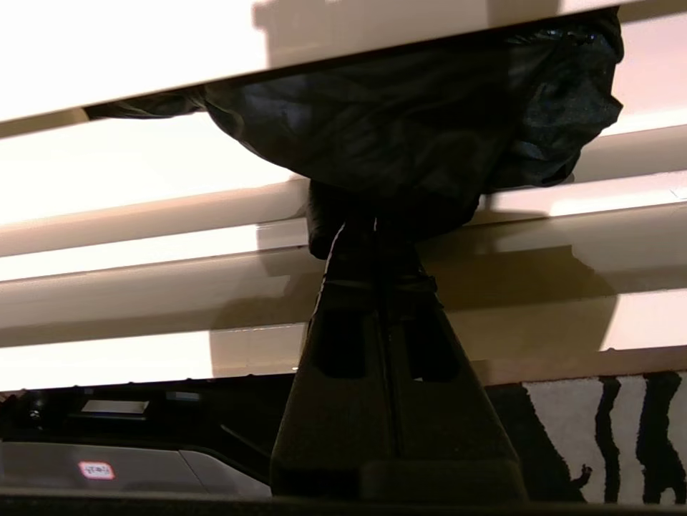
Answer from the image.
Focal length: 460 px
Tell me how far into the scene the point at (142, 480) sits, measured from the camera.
42.7cm
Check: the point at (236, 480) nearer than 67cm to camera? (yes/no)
yes
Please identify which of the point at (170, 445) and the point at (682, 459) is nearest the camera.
the point at (170, 445)
